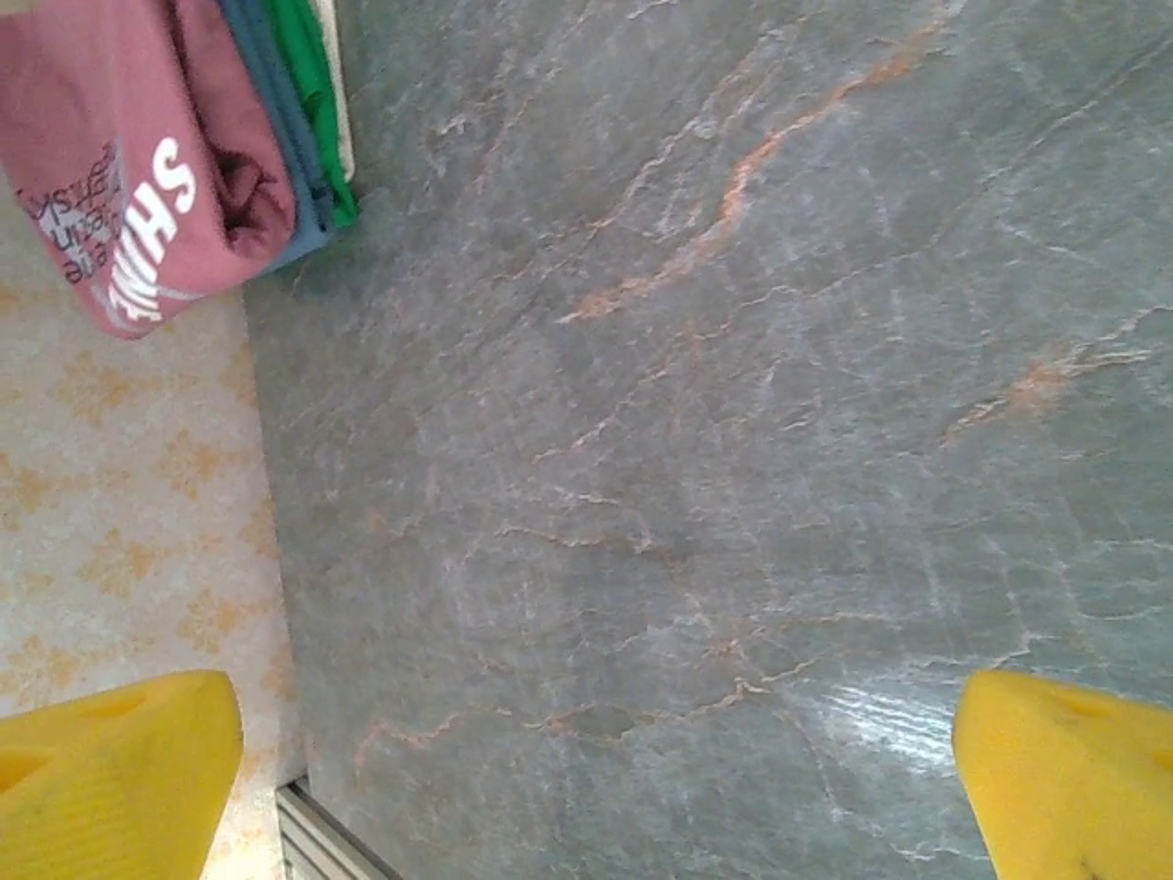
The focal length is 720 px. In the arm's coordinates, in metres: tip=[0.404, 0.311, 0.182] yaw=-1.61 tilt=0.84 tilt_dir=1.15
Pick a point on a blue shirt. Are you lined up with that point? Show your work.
Blue shirt: pixel (275, 110)
Where the gripper would land if lowered vertically: (995, 491)
Gap right in the picture ~ -0.329 m
Gap up in the picture ~ 0.152 m
Picture right, in the arm's axes = (cos(yaw), sin(yaw)) = (cos(-1.61), sin(-1.61)) = (-0.039, -0.999)
Picture up, in the arm's axes = (-sin(yaw), cos(yaw)) = (0.999, -0.039)
Move = gap right * picture right + gap up * picture up = -0.329 * (-0.039, -0.999) + 0.152 * (0.999, -0.039) = (0.165, 0.323) m
Goal = tip + move = (0.404, 0.311) + (0.165, 0.323) = (0.569, 0.634) m
Length of the move = sqrt(0.165**2 + 0.323**2) = 0.363 m
Lined up (within 0.02 m)? 0.363 >= 0.02, so no
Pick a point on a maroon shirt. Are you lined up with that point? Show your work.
Maroon shirt: pixel (131, 165)
Where the gripper would land if lowered vertically: (995, 491)
Gap right in the picture ~ -0.375 m
Gap up in the picture ~ 0.124 m
Picture right, in the arm's axes = (cos(yaw), sin(yaw)) = (cos(-1.61), sin(-1.61)) = (-0.039, -0.999)
Picture up, in the arm's axes = (-sin(yaw), cos(yaw)) = (0.999, -0.039)
Move = gap right * picture right + gap up * picture up = -0.375 * (-0.039, -0.999) + 0.124 * (0.999, -0.039) = (0.139, 0.370) m
Goal = tip + move = (0.404, 0.311) + (0.139, 0.370) = (0.543, 0.681) m
Length of the move = sqrt(0.139**2 + 0.370**2) = 0.395 m
Lined up (within 0.02 m)? 0.395 >= 0.02, so no
